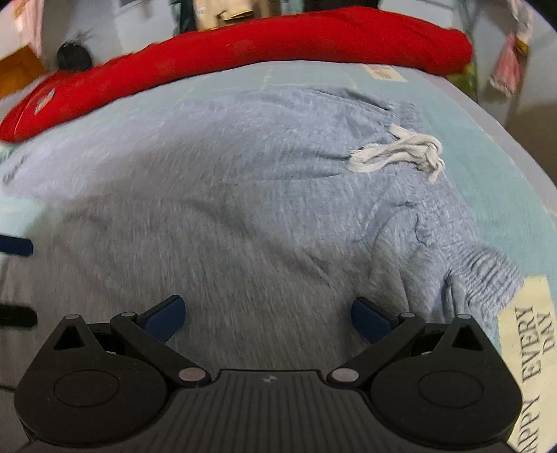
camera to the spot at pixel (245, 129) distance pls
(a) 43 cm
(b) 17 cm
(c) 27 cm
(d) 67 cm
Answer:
(c)
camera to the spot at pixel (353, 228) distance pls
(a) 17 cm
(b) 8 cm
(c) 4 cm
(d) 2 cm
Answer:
(a)
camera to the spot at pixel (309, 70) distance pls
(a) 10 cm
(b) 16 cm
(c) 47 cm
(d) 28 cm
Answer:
(c)
